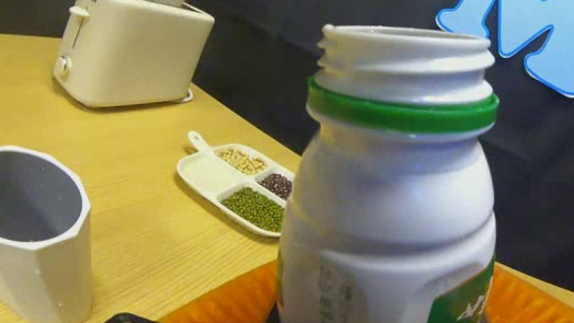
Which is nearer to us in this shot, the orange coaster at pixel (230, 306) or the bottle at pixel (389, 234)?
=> bottle
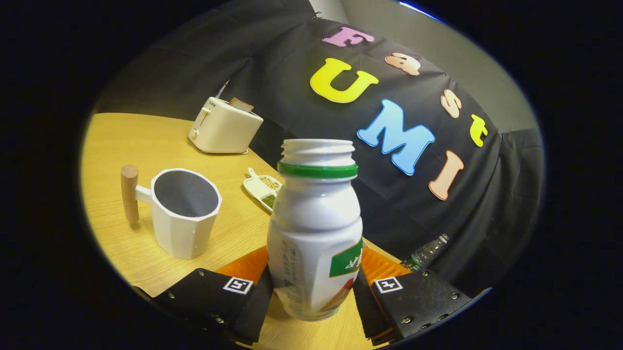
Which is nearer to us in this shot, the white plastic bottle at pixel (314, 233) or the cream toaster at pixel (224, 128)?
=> white plastic bottle
